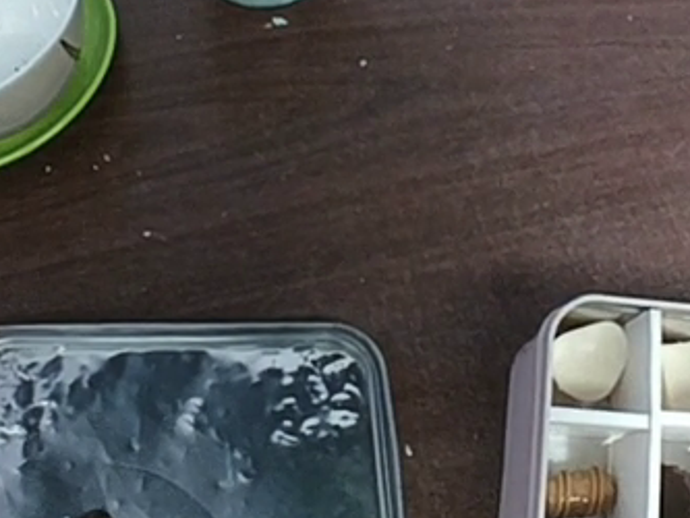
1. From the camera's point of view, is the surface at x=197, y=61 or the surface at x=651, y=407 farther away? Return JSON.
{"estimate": "surface at x=197, y=61"}
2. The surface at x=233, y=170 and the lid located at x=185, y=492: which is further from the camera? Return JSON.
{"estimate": "surface at x=233, y=170"}
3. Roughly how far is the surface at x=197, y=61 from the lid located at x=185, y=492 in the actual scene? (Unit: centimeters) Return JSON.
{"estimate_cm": 22.0}
